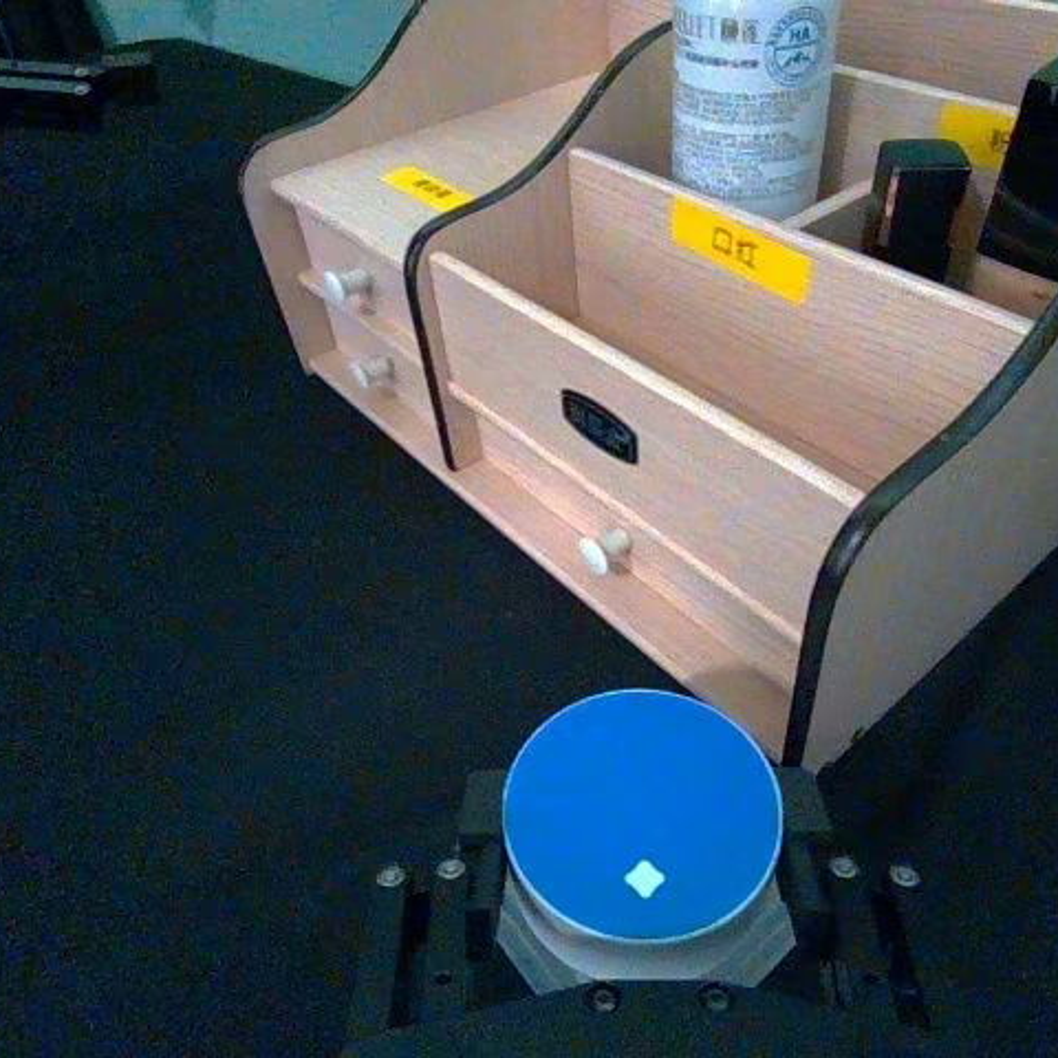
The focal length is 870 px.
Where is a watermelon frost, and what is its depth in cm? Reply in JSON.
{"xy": [644, 823], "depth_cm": 13.8}
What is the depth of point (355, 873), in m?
0.218
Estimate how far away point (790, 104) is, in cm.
23.2
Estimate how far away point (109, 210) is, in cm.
52.3
